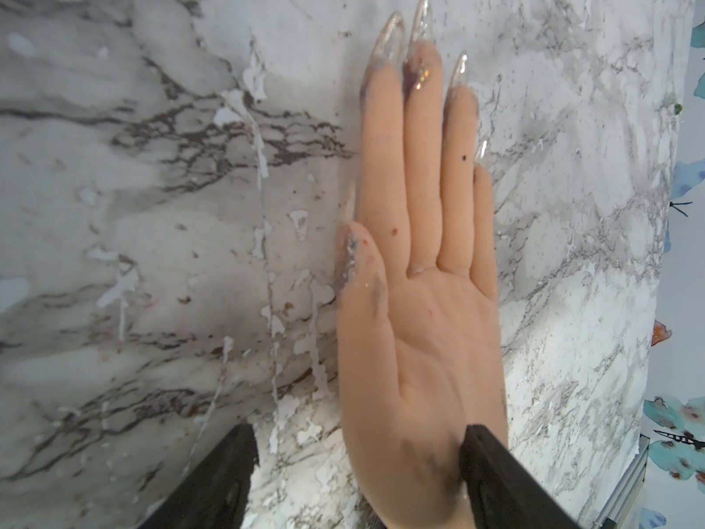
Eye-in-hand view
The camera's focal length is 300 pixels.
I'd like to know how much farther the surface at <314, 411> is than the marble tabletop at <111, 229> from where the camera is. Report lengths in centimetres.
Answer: 3.9 centimetres.
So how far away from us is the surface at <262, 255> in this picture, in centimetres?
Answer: 9.6 centimetres.
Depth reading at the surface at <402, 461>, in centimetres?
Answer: 8.5 centimetres.
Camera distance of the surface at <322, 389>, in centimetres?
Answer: 11.5 centimetres.
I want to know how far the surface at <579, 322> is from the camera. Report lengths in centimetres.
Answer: 26.8 centimetres.
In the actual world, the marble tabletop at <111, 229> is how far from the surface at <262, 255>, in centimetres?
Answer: 3.8 centimetres.
